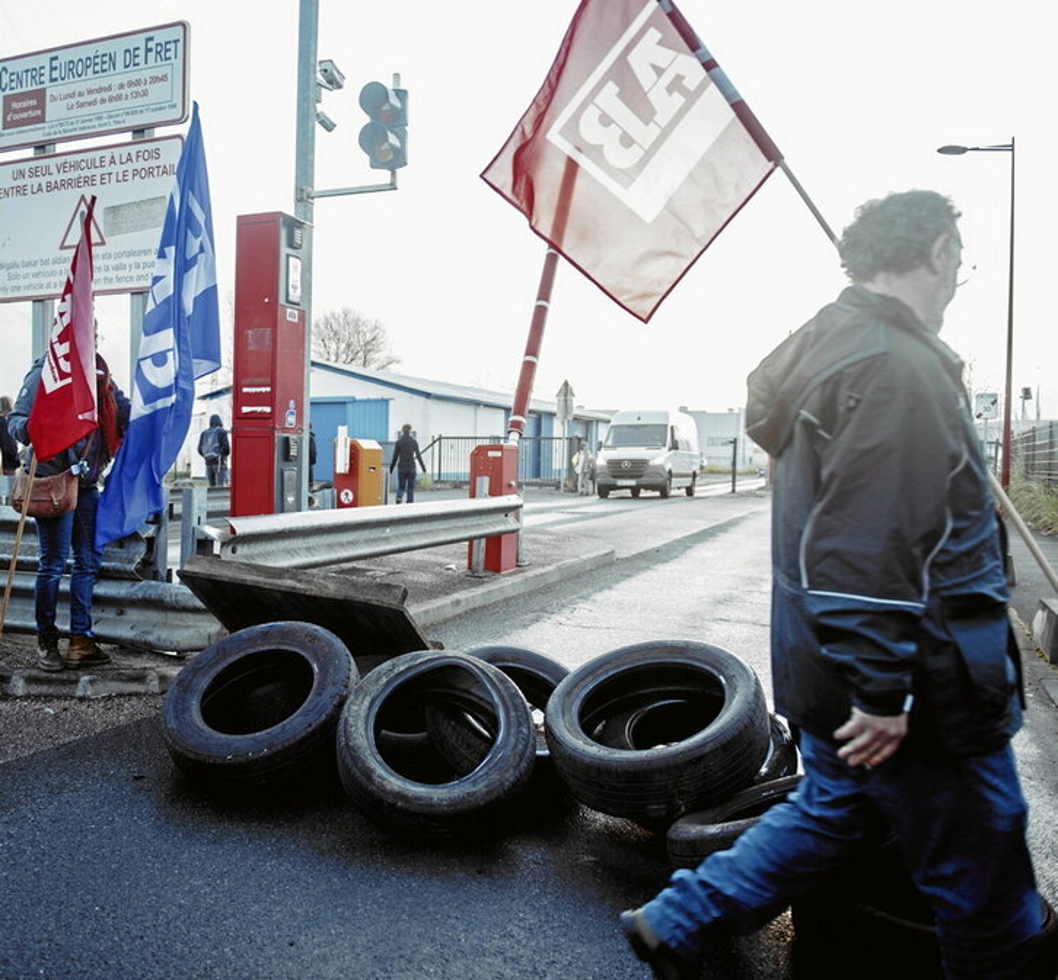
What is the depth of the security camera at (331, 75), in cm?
987.5
